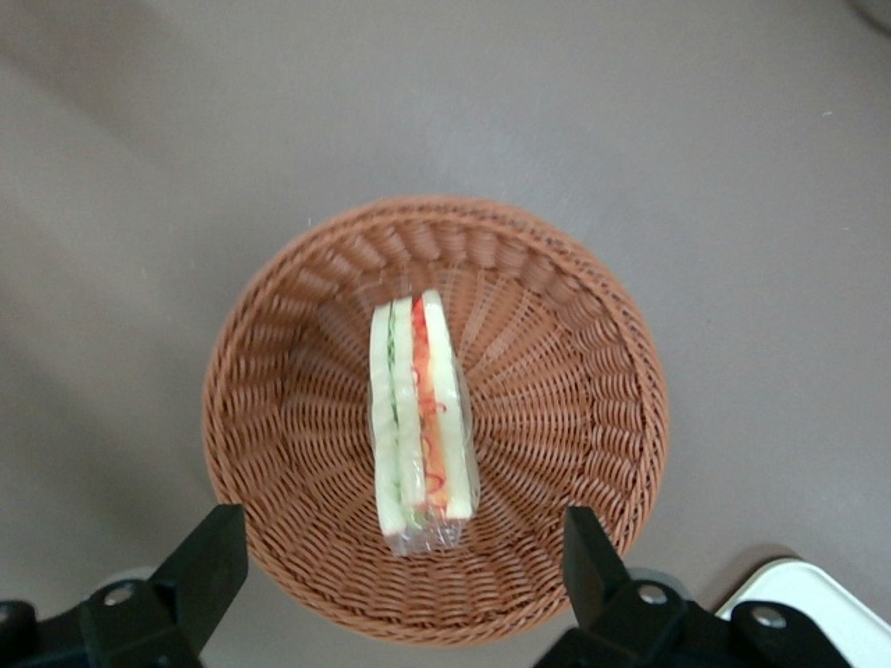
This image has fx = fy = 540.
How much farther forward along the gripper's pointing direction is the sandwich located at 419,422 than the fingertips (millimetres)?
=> 126
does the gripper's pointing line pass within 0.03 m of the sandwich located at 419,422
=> Yes.
